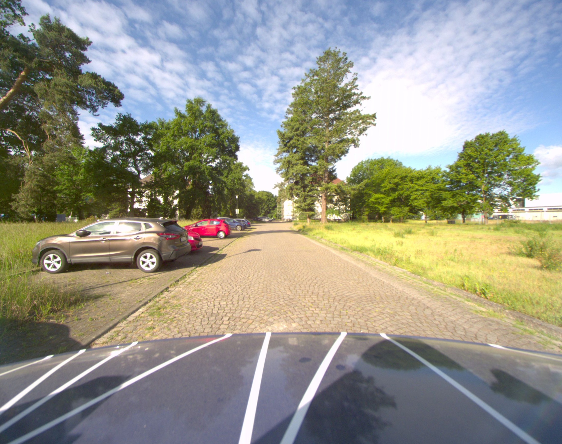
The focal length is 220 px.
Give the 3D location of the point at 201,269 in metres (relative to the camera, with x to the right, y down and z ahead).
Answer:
(-2.76, 1.63, 7.47)

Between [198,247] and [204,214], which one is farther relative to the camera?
[204,214]

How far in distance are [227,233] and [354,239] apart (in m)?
9.01

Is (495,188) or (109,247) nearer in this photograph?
(109,247)

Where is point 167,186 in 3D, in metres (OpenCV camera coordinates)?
(-19.84, -6.22, 37.62)

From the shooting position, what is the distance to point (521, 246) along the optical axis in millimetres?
8544

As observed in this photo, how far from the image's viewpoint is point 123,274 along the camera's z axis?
6504mm

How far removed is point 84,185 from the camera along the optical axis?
47.1m

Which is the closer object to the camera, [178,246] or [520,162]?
[178,246]

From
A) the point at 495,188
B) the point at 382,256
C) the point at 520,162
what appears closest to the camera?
the point at 382,256

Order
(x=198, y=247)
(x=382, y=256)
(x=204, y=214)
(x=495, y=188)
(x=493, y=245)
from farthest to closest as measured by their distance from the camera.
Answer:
(x=204, y=214) > (x=495, y=188) > (x=493, y=245) > (x=198, y=247) > (x=382, y=256)

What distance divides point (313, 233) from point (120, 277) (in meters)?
15.6

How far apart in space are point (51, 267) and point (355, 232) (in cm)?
2038

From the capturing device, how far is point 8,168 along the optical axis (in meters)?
18.7

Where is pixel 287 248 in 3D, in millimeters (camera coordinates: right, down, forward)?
(277, 1398, 11650)

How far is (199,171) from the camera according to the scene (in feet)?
135

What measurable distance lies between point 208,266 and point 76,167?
52.7 m

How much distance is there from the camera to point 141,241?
6051 millimetres

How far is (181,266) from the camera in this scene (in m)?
7.78

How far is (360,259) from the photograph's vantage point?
30.3 feet

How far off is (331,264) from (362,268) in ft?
3.26

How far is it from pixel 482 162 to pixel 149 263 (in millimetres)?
34423

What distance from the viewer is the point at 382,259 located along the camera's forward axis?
8.33 m
